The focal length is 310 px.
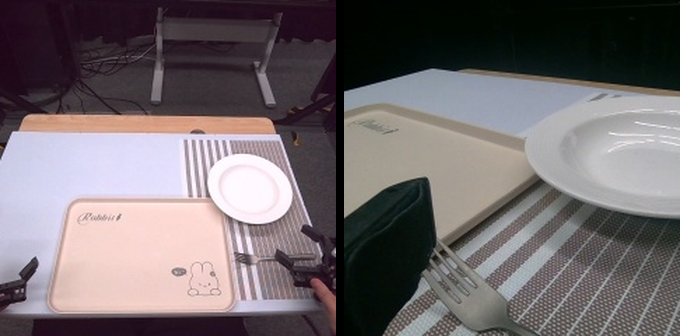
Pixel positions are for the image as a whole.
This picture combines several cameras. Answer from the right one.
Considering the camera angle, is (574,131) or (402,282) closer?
(402,282)

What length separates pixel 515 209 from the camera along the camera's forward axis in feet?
0.783

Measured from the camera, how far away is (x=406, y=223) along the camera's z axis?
7.7 centimetres

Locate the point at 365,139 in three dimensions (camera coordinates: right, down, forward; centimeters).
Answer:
(-18.2, -3.6, 41.0)

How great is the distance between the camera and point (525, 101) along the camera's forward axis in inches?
18.83

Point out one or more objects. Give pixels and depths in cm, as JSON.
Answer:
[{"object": "fork", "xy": [465, 290], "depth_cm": 17.3}, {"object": "plate", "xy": [669, 150], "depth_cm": 26.7}]

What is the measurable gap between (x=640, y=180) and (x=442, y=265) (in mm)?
159

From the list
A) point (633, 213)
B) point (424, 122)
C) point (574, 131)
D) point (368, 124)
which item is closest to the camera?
point (633, 213)

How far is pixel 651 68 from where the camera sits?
1580 mm

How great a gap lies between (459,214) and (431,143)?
155 mm

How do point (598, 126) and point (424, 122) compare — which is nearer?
point (598, 126)

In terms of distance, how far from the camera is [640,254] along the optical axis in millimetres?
177

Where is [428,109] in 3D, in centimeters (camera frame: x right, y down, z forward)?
(-12.9, -9.2, 50.3)

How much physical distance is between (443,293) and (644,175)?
0.562ft

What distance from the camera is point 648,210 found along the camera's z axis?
157 mm

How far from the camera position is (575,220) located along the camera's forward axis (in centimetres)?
21.5

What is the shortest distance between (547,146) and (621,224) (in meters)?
0.091

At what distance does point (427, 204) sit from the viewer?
0.087 metres
